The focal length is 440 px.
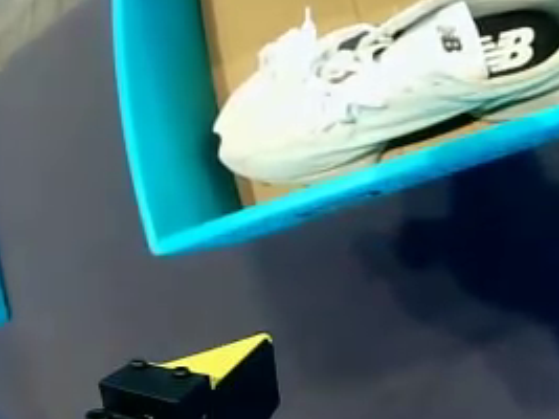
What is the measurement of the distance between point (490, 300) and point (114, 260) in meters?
0.370

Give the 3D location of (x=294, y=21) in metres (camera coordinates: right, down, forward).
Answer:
(0.005, -0.165, 0.372)

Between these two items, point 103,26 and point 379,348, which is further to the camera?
point 103,26

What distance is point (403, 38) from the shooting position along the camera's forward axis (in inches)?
9.89

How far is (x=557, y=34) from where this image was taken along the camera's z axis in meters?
0.249

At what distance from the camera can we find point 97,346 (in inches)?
18.19

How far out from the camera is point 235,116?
0.320m

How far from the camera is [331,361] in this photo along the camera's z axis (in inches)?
14.54

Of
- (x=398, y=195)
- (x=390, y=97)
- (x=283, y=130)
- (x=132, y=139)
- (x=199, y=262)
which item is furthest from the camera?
(x=199, y=262)

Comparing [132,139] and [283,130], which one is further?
[283,130]

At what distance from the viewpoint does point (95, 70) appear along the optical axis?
18.10 inches

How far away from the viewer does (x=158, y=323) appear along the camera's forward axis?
0.429 m

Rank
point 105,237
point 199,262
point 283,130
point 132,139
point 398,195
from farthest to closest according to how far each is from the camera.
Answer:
point 105,237 > point 199,262 > point 398,195 > point 283,130 > point 132,139

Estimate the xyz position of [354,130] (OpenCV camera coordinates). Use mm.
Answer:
(47, -50, 275)

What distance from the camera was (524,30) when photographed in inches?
10.31

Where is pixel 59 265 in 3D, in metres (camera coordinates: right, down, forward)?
(-0.269, 0.066, 0.479)

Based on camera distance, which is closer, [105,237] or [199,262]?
[199,262]

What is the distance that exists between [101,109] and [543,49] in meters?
0.432

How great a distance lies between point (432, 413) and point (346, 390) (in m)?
0.078

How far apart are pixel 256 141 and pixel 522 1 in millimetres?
209

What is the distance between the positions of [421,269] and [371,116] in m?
0.145

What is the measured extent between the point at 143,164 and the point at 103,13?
0.993 feet

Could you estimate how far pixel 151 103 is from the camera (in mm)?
295
